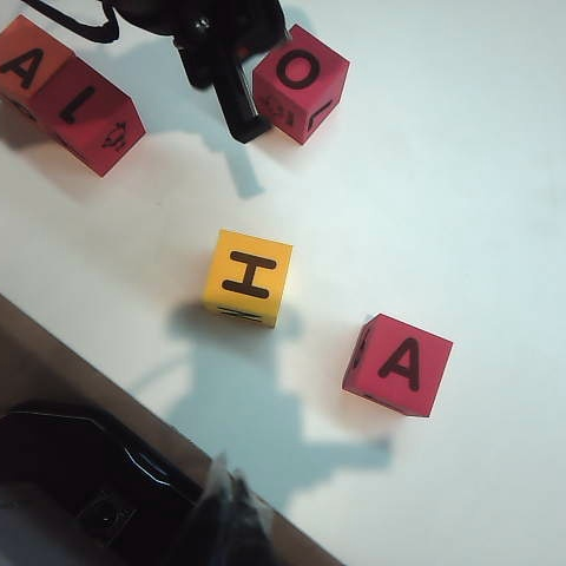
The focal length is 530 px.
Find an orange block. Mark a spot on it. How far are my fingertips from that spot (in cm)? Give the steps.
Where the fingertips would meet: at (230, 489), depth ≈ 9.6 cm
Orange block: at (22, 58), depth ≈ 38.4 cm
Forward = object depth − fingertip depth = 38.4 − 9.6 = 28.8 cm
Right of the fingertips ≈ -17.4 cm
Down from the fingertips ≈ -19.6 cm
Total distance = √(forward² + right² + down²) = √(28.8² + (-17.4)² + (-19.6)²) = 38.9 cm
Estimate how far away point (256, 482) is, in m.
0.369
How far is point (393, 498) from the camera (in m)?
0.370
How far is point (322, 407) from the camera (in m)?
0.382
